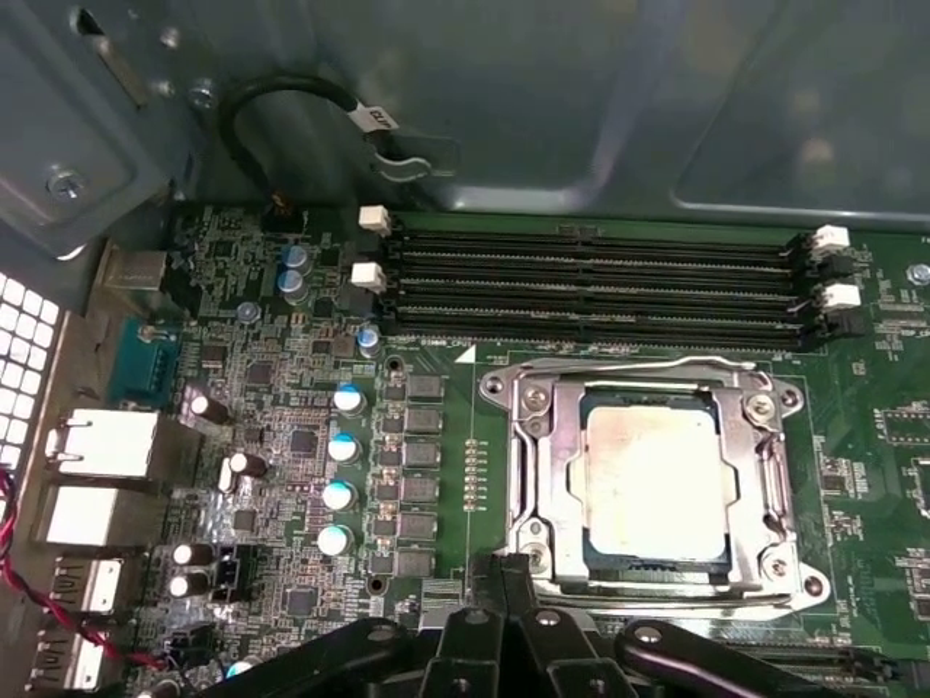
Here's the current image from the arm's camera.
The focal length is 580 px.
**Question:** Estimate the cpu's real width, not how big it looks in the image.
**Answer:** 1.8 in

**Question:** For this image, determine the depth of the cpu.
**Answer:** 6.6 in

